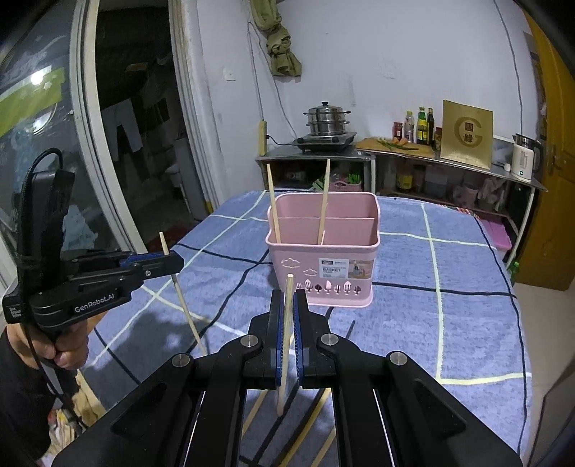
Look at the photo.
For this image, is pixel x=245, y=235 less than 70 cm away from the camera? Answer yes or no. Answer: Yes.
Find the depth of pixel x=418, y=104. Measure in centimeters. Answer in a sentence. Answer: I'd estimate 106.0 cm.
Which lies at the greater depth: pixel x=245, y=424 or pixel x=360, y=235? Tell me briefly. Answer: Pixel x=360, y=235, by depth.
distance pixel x=245, y=424 and pixel x=209, y=326
Measure in centimeters. Tell me briefly. Answer: About 16.4 cm apart.
